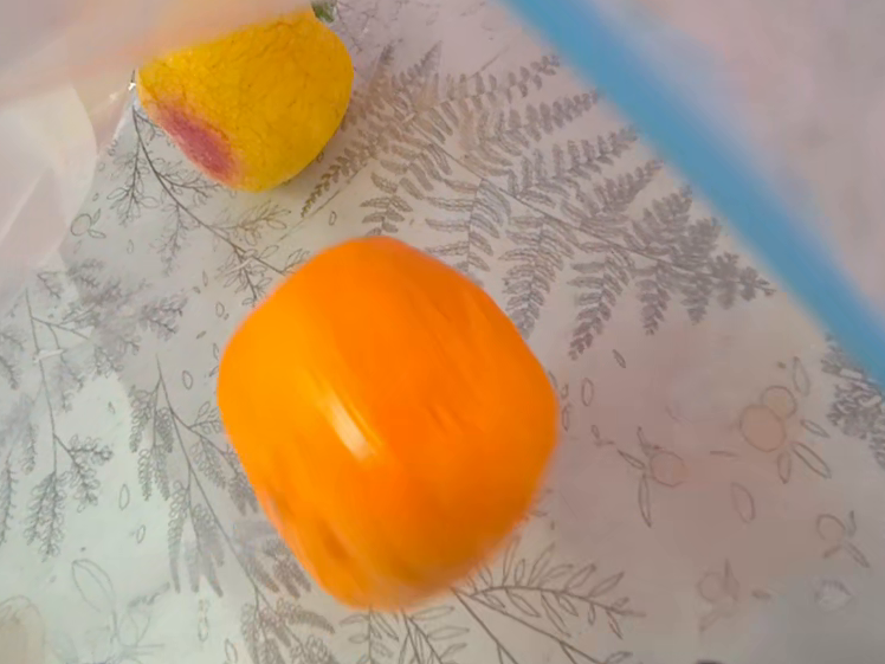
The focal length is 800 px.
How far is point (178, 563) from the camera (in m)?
0.224
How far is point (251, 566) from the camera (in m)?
0.217
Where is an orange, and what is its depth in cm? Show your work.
Pixel: (388, 408)
Endpoints: (288, 276), (487, 557)
Size in pixels = √((487 − 288)² + (557 − 276)²) = 344 px
Real size ≈ 5.6 cm
Distance from the camera = focal length × real size ÷ size in pixels = 800 × 5.6 ÷ 344 = 13.0 cm
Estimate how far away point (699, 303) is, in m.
0.213
